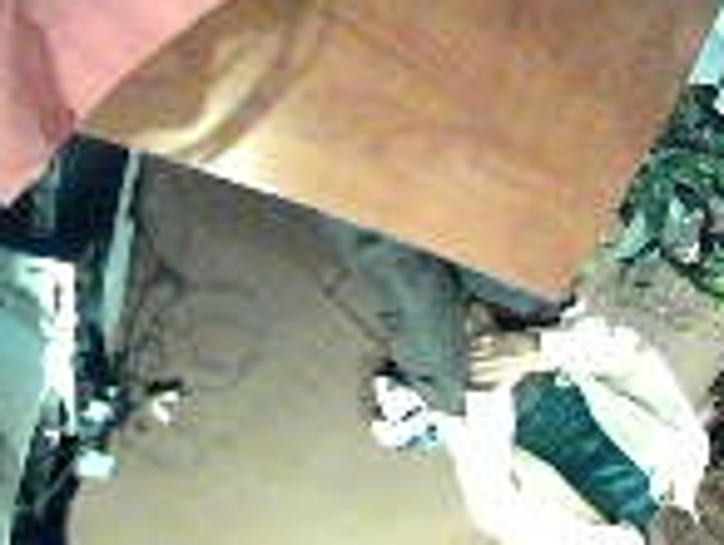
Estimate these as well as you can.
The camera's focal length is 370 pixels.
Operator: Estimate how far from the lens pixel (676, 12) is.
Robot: 10.1 inches
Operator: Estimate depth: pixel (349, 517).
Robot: 72.1 inches
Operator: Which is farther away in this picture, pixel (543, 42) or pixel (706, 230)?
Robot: pixel (706, 230)
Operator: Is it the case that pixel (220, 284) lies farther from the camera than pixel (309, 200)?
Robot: yes
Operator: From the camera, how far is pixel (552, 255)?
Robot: 14.0 inches
